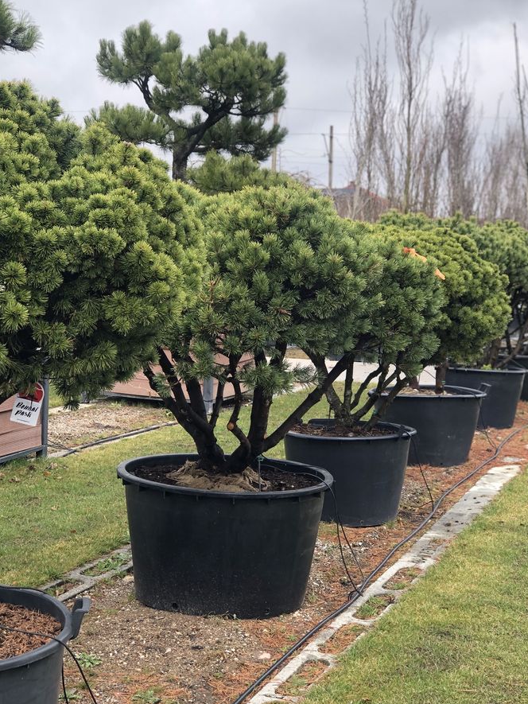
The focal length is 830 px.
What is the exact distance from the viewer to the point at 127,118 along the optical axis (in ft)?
31.0

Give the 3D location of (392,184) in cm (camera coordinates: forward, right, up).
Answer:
(1672, 257, 336)

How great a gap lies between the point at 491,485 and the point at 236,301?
4.28 meters

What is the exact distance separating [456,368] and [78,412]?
4.76 m

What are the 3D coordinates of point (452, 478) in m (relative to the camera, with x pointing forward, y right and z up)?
(7.69, 1.74, -1.17)

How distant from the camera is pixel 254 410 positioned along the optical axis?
15.3ft

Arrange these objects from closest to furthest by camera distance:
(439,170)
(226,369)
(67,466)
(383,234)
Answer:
(226,369)
(383,234)
(67,466)
(439,170)

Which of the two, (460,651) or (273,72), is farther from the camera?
(273,72)

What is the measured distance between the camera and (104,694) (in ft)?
10.8

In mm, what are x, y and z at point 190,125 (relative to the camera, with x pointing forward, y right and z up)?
(11824, -1038, 3200)

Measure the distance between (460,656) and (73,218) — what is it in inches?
98.9

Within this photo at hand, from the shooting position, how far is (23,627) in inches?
109

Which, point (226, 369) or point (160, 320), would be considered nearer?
point (160, 320)

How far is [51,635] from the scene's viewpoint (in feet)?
8.72

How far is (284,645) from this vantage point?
12.7 ft

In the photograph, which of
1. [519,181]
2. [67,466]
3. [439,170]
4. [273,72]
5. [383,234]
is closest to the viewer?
[383,234]

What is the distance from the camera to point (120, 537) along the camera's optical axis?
5.37 m

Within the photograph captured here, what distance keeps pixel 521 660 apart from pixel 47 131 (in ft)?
9.53

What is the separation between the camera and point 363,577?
4.84 metres

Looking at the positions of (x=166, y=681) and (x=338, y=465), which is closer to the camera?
(x=166, y=681)

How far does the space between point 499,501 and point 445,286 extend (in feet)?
6.08

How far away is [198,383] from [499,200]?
2497 cm

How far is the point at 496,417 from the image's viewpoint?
34.1 feet
